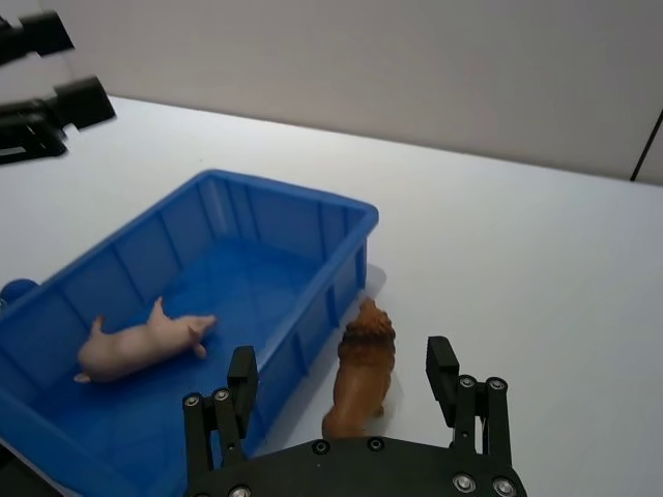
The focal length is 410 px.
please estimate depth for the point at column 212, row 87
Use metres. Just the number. 0.642
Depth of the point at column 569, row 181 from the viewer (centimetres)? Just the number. 44.1
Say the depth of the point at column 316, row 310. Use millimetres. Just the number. 269
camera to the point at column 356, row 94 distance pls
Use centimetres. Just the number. 53.6
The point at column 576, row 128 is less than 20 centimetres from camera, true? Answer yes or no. no
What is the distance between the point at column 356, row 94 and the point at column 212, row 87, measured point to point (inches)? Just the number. 9.9
